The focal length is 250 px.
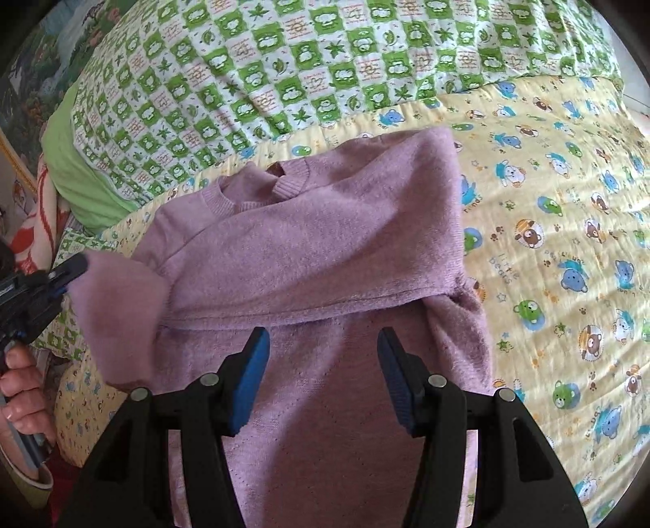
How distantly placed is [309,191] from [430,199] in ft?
0.40

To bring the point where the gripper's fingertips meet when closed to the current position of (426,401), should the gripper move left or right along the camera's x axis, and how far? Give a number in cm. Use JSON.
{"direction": "right", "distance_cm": 3.3}

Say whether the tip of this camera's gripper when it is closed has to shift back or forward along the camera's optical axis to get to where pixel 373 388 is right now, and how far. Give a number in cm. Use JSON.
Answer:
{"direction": "forward", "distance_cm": 3.8}

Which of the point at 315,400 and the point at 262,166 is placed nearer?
the point at 315,400

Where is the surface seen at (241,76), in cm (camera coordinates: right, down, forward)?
(-11.6, -27.3, 26.7)

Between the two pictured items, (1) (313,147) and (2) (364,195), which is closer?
(2) (364,195)

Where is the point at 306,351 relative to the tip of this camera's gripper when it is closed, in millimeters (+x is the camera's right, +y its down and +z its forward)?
(-15, 35, 77)

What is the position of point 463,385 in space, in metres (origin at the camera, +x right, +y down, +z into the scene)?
(0.085, 0.071, 0.121)

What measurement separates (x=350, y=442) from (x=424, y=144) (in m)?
0.27

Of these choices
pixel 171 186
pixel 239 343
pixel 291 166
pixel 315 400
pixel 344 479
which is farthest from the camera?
pixel 171 186

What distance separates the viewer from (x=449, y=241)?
174mm

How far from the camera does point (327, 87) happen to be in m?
0.29

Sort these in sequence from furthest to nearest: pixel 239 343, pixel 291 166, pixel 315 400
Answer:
pixel 291 166 → pixel 239 343 → pixel 315 400

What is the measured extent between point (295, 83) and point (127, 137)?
1.052 feet

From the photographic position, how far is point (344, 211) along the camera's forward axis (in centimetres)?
22.9

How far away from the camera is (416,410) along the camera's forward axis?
0.07 m

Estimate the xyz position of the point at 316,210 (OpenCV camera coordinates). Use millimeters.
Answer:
(-6, -56, 243)

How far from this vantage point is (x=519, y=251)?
0.549 feet

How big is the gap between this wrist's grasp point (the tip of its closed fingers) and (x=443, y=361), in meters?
0.08

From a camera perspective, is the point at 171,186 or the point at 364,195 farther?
the point at 171,186

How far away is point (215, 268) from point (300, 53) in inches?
12.02

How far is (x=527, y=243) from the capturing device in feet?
0.54

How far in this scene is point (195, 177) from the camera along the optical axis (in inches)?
15.71

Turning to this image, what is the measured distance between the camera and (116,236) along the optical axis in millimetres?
469

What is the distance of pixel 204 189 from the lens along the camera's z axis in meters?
0.34

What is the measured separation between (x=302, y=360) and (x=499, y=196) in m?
0.24

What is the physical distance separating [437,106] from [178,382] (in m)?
0.49
